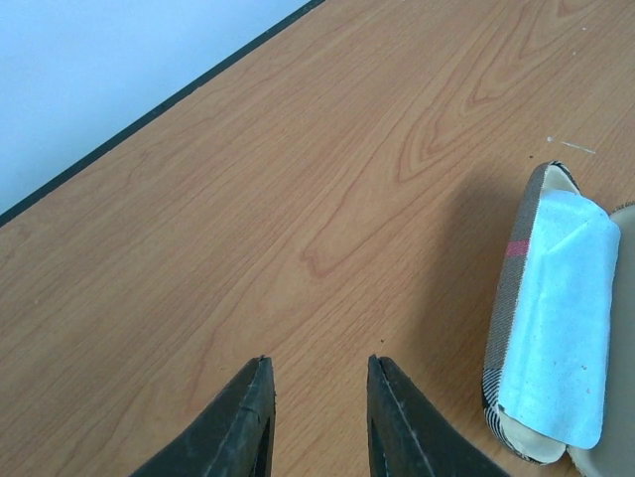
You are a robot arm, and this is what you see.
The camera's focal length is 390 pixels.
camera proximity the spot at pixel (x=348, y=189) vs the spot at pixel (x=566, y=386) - The spot at pixel (x=566, y=386).
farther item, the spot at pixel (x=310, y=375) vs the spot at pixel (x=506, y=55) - The spot at pixel (x=506, y=55).
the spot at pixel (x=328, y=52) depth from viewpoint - 0.353 m.
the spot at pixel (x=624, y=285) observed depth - 0.212 m.
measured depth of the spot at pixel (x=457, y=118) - 0.301 m.
